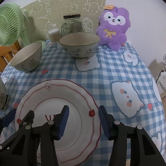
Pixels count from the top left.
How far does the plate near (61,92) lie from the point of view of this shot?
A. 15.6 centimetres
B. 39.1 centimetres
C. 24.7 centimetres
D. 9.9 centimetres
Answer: A
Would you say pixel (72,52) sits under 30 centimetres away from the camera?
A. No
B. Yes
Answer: B
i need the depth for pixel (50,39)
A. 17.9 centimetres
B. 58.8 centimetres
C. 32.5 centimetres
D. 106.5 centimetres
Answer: C
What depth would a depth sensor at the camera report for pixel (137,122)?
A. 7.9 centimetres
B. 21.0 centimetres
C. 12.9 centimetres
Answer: C
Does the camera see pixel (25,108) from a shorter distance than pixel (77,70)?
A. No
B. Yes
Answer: B
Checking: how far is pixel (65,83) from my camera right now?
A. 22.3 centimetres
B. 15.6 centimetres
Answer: B
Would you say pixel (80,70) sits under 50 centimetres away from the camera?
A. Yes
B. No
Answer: A
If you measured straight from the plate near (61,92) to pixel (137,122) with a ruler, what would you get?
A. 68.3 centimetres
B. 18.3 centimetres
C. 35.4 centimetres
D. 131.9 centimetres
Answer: B
